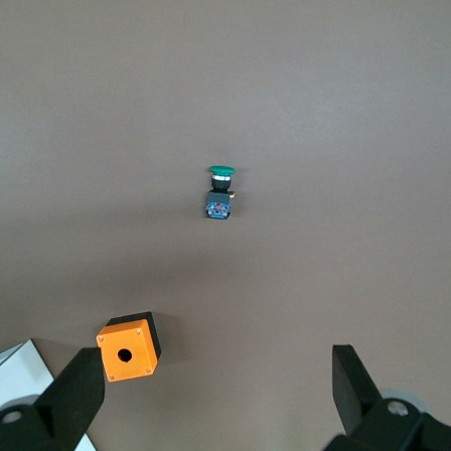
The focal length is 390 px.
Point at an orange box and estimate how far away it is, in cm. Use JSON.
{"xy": [128, 340], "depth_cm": 59.3}
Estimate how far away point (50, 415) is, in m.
0.113
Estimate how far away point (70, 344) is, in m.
0.659
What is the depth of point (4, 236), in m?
0.631
